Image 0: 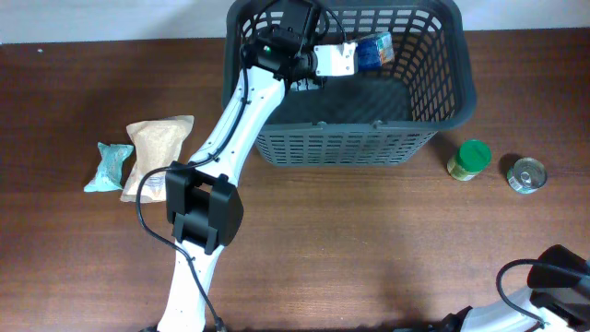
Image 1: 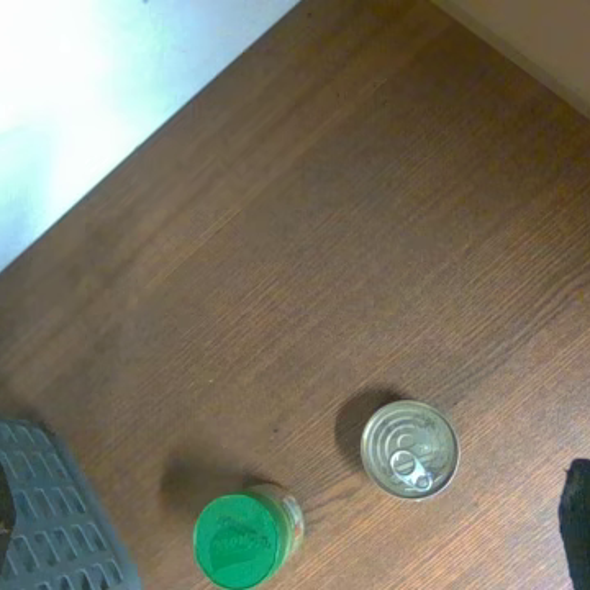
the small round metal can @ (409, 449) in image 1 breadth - 7.3 centimeters
